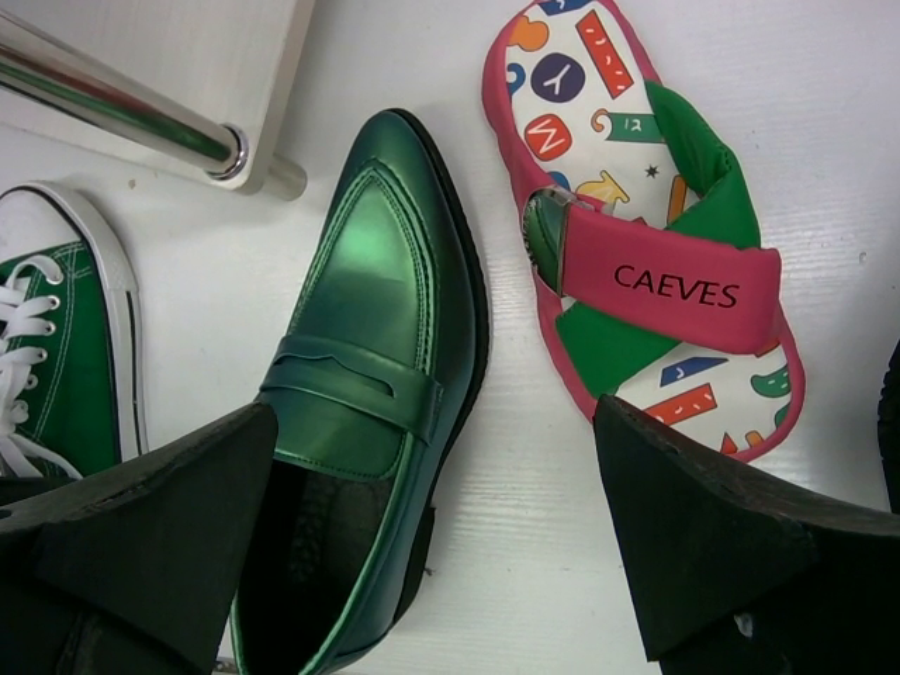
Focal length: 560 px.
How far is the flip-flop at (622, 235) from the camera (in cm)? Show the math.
True size ≈ 9.2 cm
Edges: (532, 259), (750, 203)
Size in the image = √((750 − 532)² + (259 − 203)²) = 225 px
Distance = focal length × true size / size in the image = 560 × 9.2 / 225 = 22.9 cm
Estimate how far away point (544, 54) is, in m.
0.276
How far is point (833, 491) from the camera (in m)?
0.278
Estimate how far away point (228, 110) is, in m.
0.296
